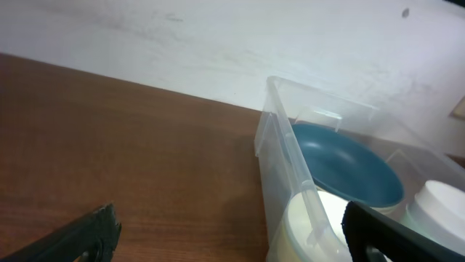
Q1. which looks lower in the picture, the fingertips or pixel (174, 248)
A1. pixel (174, 248)

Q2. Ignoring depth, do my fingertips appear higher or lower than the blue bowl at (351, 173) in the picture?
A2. lower

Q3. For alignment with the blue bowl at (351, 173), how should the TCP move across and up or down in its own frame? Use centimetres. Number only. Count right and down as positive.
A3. (22.4, 19.5)

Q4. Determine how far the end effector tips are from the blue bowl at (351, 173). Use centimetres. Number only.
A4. 41.9

